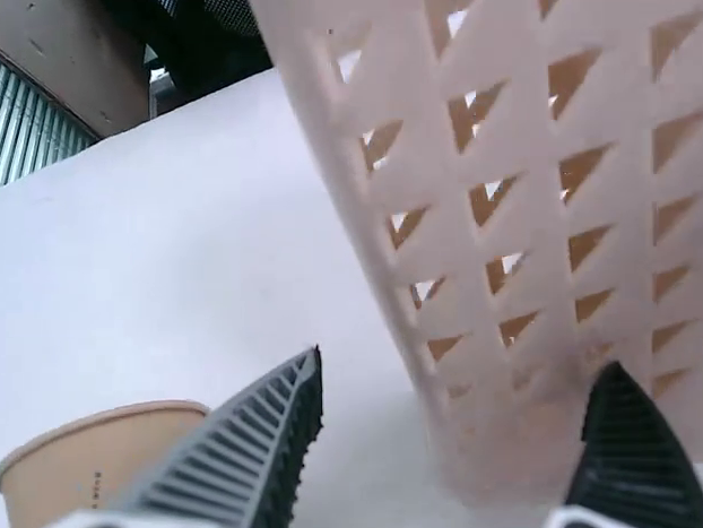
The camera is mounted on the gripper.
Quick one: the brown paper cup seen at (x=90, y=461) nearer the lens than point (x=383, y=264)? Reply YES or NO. NO
